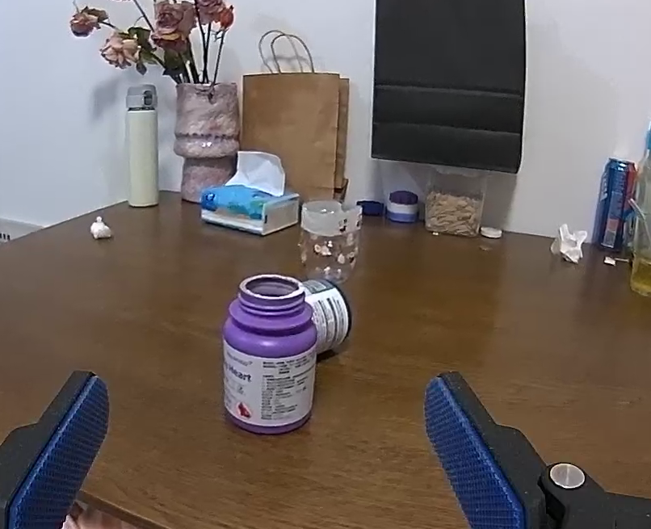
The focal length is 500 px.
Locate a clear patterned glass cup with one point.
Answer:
[329,239]

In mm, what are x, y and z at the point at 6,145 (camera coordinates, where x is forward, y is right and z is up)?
(1202, -927, 344)

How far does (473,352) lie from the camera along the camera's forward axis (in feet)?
1.49

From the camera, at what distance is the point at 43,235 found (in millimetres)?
690

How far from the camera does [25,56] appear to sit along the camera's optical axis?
1.09 m

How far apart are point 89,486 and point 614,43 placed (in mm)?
988

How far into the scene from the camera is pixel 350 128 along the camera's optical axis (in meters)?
0.93

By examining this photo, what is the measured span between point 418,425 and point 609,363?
0.23 m

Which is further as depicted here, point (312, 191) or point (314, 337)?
point (312, 191)

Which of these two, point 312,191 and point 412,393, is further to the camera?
point 312,191

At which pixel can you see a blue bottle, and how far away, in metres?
[329, 312], 0.405 metres

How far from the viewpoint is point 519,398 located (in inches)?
15.02

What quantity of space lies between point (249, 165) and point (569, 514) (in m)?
0.81

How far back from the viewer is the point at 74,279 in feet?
1.79

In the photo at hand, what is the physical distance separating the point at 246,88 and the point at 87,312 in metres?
0.61

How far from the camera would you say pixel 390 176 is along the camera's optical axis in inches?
37.13

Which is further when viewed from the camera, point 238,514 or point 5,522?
point 238,514

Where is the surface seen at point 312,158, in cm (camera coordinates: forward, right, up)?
(90.4, -2.3, 19.5)

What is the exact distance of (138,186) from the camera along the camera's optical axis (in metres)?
0.89

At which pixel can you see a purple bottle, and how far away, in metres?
(271,356), 0.303 metres
